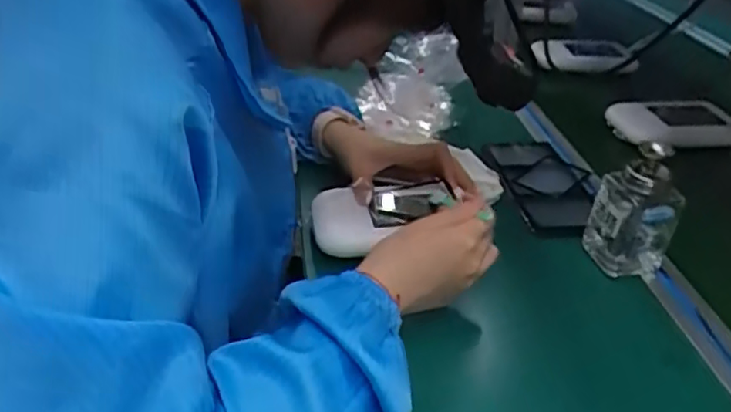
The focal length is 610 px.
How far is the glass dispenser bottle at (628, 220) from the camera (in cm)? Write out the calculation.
Edge pixels: (663, 144), (610, 277)
Actual span ≈ 12.9 cm
Span in the image = √((663 − 610)² + (277 − 144)²) = 143 px
Depth = focal length × actual span ÷ span in the image = 610 × 12.9 ÷ 143 = 55.0 cm
